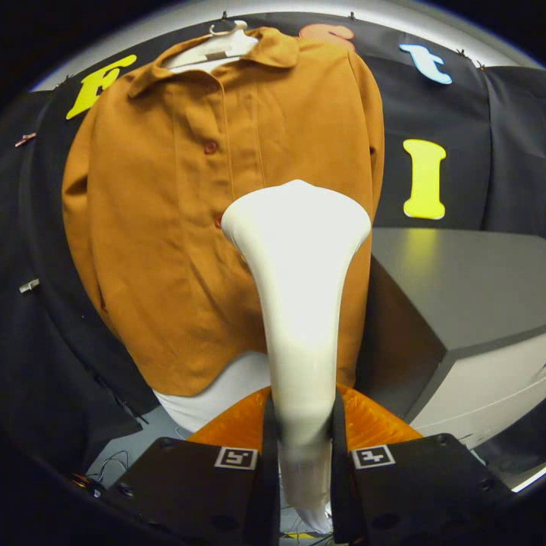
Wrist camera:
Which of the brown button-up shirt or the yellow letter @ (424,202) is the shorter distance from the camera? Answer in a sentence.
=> The brown button-up shirt is closest.
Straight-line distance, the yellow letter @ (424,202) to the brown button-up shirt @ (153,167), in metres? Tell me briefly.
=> ~0.746 meters
